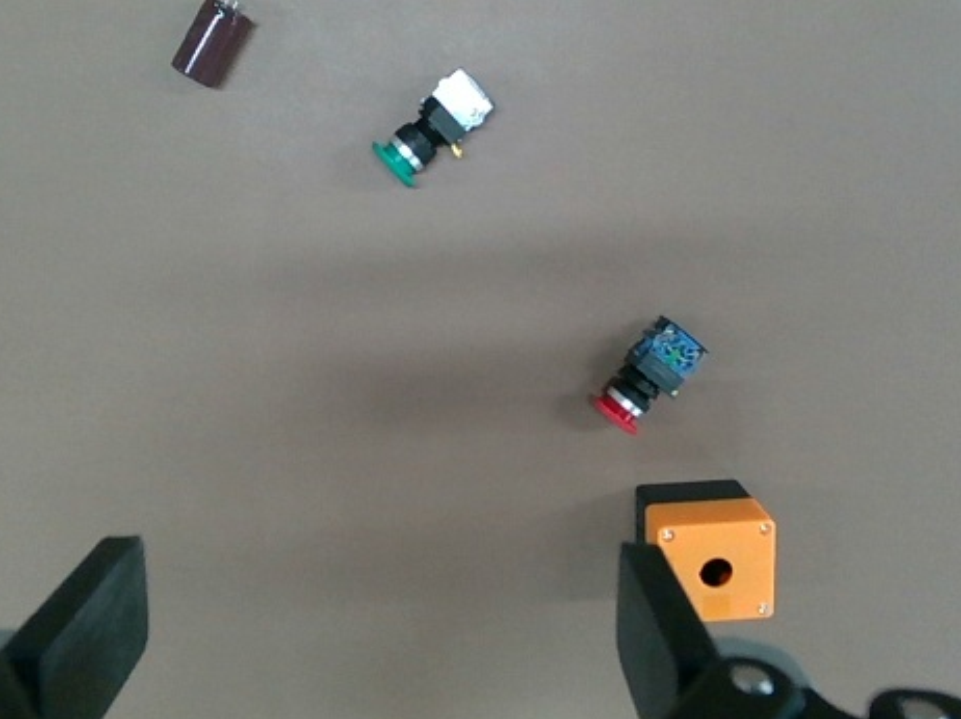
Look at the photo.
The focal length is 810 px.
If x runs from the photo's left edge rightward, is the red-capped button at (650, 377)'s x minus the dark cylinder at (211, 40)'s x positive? yes
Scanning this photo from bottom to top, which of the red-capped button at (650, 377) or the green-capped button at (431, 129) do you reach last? the green-capped button
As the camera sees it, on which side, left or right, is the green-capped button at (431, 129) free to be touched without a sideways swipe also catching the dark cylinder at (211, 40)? right
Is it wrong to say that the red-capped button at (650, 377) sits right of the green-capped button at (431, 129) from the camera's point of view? no
